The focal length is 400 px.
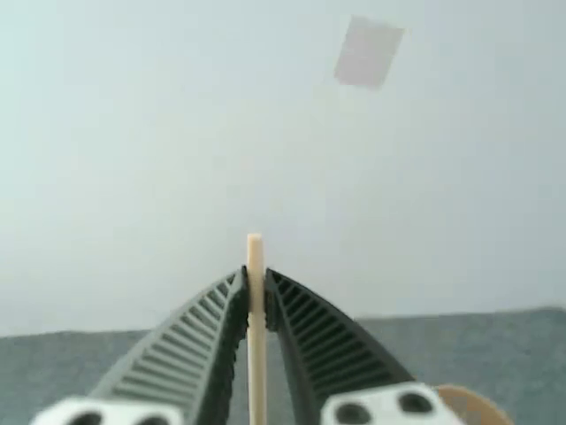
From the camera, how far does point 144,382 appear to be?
82mm

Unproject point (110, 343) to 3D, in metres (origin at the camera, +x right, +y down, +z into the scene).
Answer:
(-0.211, 0.161, 0.496)

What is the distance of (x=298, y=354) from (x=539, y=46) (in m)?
0.475

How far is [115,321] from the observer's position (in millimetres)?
506

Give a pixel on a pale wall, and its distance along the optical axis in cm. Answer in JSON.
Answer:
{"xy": [132, 134], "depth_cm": 38.3}

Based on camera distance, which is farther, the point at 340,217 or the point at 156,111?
the point at 340,217

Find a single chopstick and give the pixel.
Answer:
(255, 253)

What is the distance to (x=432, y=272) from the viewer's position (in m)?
0.584

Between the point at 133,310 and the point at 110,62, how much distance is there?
0.298m

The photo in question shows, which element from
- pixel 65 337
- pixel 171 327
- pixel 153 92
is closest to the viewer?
pixel 171 327

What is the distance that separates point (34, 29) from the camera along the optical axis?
322mm

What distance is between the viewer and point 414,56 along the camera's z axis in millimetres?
401

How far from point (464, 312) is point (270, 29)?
0.536 metres

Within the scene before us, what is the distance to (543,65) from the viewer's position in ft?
1.432

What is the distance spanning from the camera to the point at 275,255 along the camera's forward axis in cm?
50.4

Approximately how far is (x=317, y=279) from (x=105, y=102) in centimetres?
33.5

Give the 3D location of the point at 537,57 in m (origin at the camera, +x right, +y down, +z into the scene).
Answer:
(0.275, -0.168, 0.429)

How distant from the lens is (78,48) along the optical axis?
0.336 m

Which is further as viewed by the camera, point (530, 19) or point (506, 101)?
point (506, 101)
